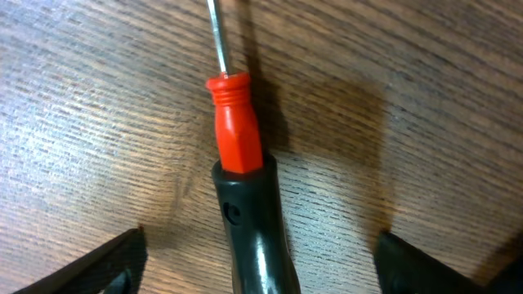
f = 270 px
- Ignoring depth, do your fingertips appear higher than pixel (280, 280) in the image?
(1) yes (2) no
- (1)
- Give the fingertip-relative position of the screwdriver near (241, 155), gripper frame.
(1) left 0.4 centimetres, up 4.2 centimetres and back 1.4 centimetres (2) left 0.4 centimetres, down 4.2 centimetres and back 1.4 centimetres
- (1)
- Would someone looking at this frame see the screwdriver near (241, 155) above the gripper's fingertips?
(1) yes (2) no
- (1)
